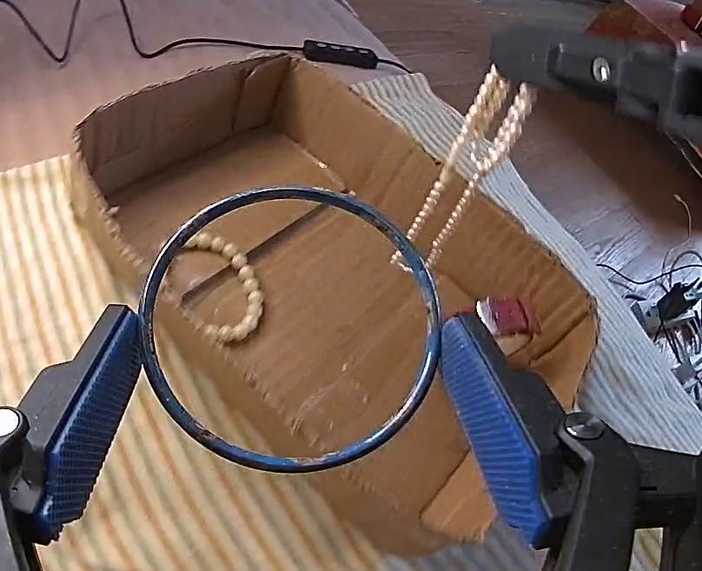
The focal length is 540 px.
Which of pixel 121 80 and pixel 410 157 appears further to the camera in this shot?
pixel 121 80

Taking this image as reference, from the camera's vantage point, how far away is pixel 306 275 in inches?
11.83

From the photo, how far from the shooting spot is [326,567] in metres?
0.22

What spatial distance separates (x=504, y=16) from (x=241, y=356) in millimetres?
1718

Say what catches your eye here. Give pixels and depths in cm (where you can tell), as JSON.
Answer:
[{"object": "blue bangle", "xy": [413, 396]}, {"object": "open cardboard box", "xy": [190, 105], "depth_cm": 28.8}, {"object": "cream bead bracelet", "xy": [240, 292]}]

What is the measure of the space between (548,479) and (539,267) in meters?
0.24

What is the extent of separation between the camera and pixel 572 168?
44.77 inches

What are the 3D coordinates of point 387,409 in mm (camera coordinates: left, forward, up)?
(-19, 269, -64)

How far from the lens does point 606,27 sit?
1.35 metres

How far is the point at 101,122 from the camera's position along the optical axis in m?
0.24

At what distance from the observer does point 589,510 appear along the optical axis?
66 mm

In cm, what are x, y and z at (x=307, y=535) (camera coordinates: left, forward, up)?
(1.7, 22.6, -11.6)

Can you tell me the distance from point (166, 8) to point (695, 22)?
1749 mm

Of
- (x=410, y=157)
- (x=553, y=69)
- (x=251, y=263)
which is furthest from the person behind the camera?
(x=410, y=157)

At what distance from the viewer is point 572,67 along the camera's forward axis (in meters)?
0.13

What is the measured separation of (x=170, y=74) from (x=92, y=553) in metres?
0.34

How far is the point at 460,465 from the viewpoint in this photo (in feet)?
0.88

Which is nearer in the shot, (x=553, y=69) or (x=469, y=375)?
(x=469, y=375)
